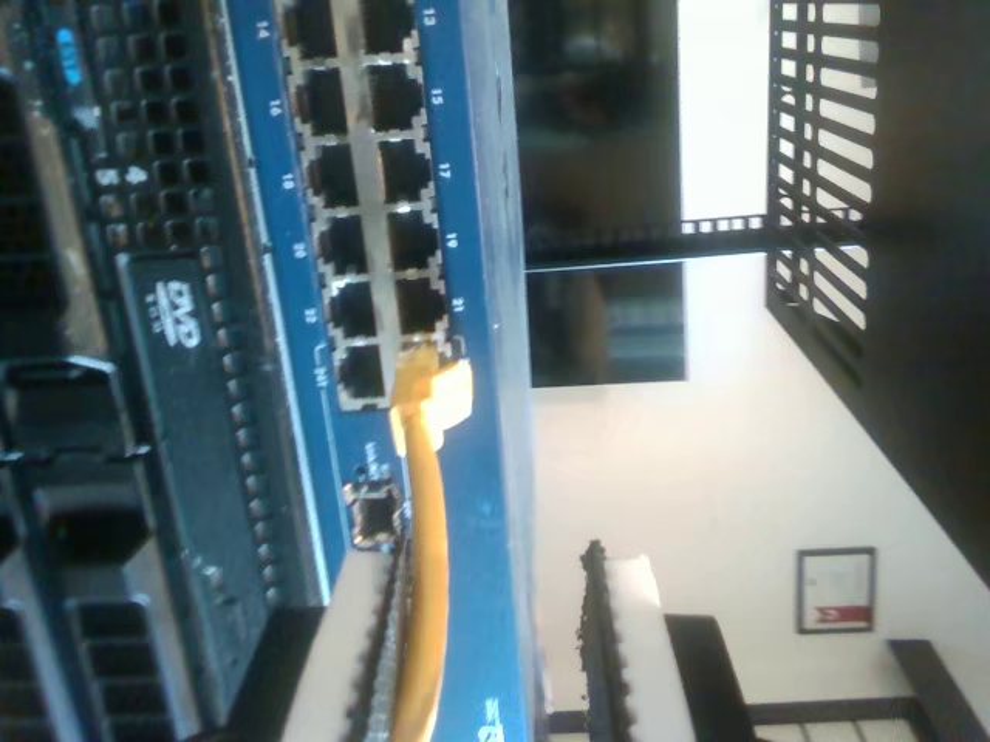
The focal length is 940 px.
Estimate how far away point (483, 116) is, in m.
0.210
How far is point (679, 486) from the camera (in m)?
3.434
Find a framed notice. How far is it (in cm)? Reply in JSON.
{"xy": [837, 578], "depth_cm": 369.1}
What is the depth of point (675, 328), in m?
3.282
